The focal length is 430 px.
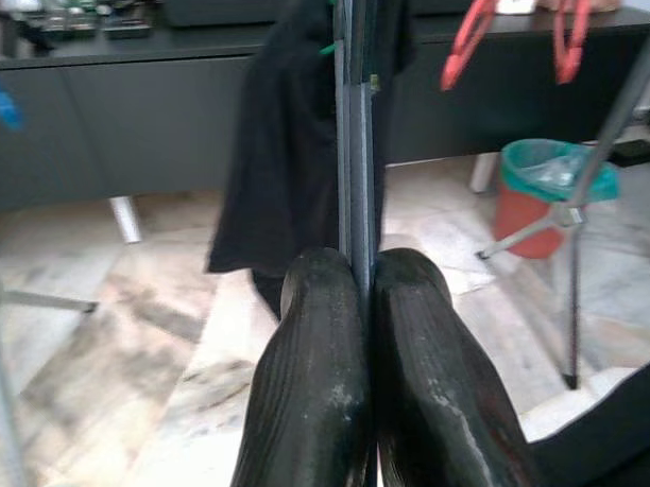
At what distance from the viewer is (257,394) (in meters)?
0.06

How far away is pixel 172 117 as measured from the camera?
3.081 ft

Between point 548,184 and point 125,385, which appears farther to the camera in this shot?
point 548,184

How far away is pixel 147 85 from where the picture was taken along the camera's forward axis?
887 millimetres

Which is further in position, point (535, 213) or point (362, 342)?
point (535, 213)

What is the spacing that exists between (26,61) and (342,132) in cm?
99.2

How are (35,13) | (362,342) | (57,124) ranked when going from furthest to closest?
(35,13), (57,124), (362,342)

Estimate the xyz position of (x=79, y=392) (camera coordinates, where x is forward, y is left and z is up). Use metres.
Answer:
(0.895, 0.504, -0.305)

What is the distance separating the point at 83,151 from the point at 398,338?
1051 mm

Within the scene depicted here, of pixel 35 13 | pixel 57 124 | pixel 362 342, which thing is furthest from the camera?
pixel 35 13

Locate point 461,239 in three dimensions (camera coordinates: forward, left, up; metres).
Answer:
(1.245, -0.394, 0.013)

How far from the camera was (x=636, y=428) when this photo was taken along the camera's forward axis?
0.28 meters

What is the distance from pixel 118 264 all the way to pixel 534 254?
1.13 metres

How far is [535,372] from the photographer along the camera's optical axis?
92.7 centimetres

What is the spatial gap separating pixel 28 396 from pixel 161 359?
0.26 meters

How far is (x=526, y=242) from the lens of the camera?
45.85 inches

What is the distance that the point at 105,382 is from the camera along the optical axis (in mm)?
909

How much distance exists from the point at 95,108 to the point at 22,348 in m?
0.55

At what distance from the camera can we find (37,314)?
40.68 inches

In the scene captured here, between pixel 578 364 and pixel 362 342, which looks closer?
pixel 362 342

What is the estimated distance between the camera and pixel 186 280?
1.12 m

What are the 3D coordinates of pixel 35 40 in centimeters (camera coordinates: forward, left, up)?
(87.5, 58.3, 40.9)

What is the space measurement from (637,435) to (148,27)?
106.3 centimetres
